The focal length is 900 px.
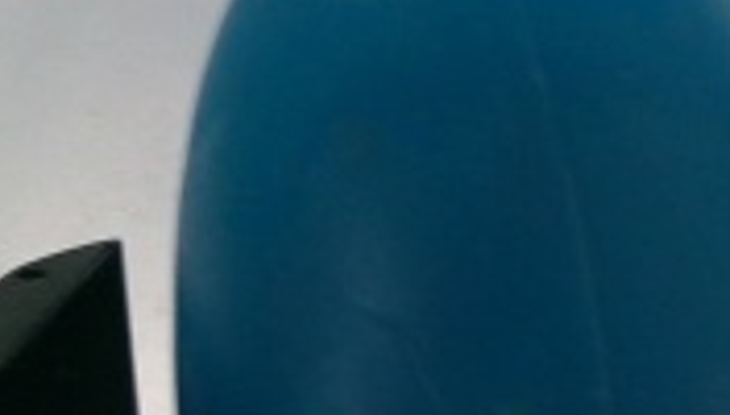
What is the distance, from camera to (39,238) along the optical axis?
0.718ft

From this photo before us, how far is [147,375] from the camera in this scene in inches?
9.03

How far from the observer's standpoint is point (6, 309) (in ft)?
0.282

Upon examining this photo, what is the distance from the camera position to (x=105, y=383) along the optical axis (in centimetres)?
9.8

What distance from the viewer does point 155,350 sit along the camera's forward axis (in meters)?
0.228

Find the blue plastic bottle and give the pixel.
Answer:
(532, 259)

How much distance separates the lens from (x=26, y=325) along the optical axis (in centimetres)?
8.2

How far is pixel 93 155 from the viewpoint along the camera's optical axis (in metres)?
0.215

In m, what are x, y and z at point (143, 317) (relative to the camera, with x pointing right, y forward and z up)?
(-0.055, 0.226, -0.028)

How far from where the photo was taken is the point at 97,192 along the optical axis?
0.714 feet
